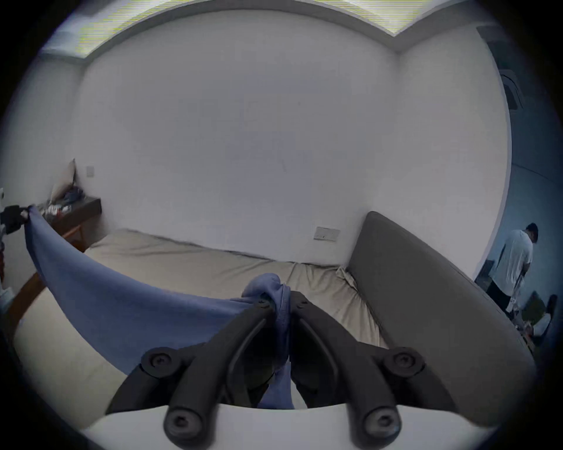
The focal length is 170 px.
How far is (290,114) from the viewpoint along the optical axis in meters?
0.821

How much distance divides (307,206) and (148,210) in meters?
1.209

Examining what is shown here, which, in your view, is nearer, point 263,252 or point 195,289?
point 195,289

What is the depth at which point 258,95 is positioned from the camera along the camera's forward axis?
30.35 inches

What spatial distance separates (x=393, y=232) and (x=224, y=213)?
1.059 metres

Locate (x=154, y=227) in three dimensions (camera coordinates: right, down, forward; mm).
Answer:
(-1019, 16, 1091)

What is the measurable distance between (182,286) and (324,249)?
941mm

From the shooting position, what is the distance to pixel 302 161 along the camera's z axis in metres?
0.932

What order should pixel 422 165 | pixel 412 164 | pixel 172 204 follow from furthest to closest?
pixel 172 204, pixel 412 164, pixel 422 165

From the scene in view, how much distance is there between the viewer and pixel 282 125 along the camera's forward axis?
848mm

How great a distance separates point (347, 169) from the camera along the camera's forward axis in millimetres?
945

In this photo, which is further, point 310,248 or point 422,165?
point 310,248

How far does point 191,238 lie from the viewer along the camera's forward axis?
3.691 feet

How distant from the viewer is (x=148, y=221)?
1070mm

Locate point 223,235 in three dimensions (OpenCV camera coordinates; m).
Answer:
(-0.406, 0.069, 1.117)

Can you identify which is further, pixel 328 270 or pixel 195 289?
pixel 328 270

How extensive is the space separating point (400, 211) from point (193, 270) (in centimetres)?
133.4

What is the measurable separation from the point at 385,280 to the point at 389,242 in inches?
8.74

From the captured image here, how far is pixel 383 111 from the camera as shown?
0.769m

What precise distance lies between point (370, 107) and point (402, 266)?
3.113 ft

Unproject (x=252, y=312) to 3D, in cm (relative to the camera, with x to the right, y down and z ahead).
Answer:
(-1.7, 4.9, 8.5)

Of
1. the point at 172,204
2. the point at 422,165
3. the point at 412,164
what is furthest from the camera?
the point at 172,204

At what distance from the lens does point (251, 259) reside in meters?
1.143
